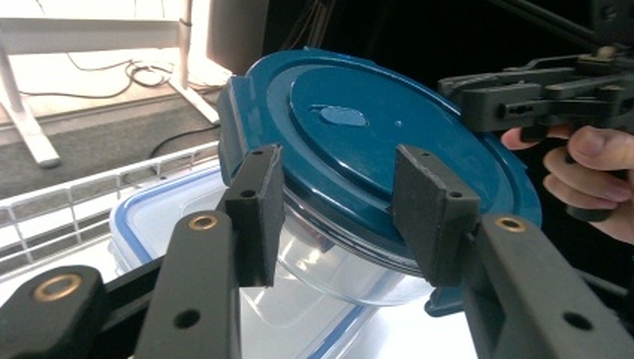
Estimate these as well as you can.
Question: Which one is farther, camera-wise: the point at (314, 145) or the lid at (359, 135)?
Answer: lid at (359, 135)

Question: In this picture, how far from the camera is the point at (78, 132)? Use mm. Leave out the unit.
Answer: 1409

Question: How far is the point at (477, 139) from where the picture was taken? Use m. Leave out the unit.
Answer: 0.190

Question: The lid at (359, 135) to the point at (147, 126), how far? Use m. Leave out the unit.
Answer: 1.677

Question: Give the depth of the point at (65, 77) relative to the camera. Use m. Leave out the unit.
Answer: 1.644

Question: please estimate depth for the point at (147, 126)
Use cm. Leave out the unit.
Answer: 157.4

